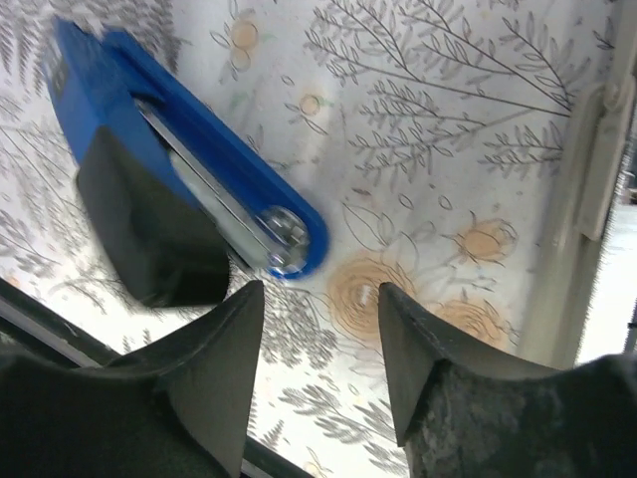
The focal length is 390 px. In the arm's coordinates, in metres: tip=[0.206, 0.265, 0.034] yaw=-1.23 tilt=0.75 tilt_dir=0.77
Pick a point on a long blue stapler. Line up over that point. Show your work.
Long blue stapler: at (177, 194)
Where the gripper would land: (344, 272)
Offset right in the image ≈ -0.033 m
Offset up in the image ≈ 0.039 m
Image right, in the arm's axes = (cos(yaw), sin(yaw)) = (cos(-1.23), sin(-1.23)) = (0.334, -0.942)
Image up, in the arm's axes = (-sin(yaw), cos(yaw)) = (0.942, 0.334)
Move = offset right · image right + offset up · image up = -0.033 · (0.334, -0.942) + 0.039 · (0.942, 0.334) = (0.026, 0.044) m
New position = tip + move = (0.206, 0.265) + (0.026, 0.044) = (0.232, 0.309) m
Distance to move = √(0.026² + 0.044²) = 0.051 m
Lined up already (within 0.02 m)? 0.051 ≥ 0.02, so no
